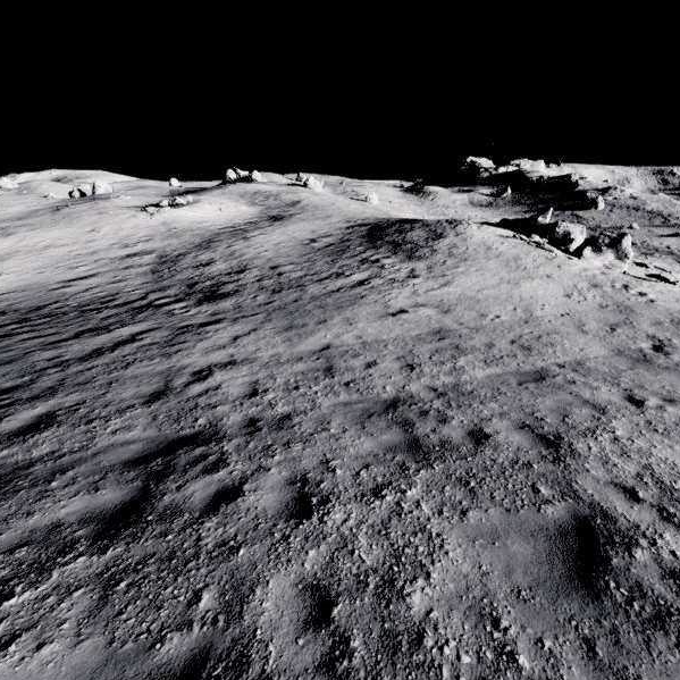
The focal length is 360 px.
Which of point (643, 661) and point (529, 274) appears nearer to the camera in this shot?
point (643, 661)

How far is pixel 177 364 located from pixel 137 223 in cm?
3214

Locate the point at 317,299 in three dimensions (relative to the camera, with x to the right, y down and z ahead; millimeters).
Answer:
(-1052, -1881, 16799)

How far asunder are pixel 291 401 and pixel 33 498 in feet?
14.3

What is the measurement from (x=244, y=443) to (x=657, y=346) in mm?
13162

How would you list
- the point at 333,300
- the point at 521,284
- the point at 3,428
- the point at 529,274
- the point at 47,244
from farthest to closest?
1. the point at 47,244
2. the point at 529,274
3. the point at 521,284
4. the point at 333,300
5. the point at 3,428

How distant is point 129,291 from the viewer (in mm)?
19388

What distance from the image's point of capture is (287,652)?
274cm

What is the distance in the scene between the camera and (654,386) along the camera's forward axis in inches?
334

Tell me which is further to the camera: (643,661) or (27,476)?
(27,476)

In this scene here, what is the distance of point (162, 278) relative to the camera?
2175 centimetres

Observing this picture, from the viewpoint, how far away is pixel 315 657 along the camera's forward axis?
8.85 ft

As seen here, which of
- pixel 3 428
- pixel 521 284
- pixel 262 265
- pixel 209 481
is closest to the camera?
pixel 209 481

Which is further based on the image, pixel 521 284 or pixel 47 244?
pixel 47 244

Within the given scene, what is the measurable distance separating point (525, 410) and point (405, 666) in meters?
5.56

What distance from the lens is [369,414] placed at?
7.15m

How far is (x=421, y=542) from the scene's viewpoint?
152 inches

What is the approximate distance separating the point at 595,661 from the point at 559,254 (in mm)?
25983

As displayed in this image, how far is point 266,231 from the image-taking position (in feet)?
114

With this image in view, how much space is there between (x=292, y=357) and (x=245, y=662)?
808cm

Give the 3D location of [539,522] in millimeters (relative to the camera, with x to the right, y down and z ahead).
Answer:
(2276, 2084, 4109)

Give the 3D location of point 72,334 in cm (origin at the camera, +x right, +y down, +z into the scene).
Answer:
(-967, -20, 1309)

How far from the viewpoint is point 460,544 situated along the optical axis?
3830 millimetres
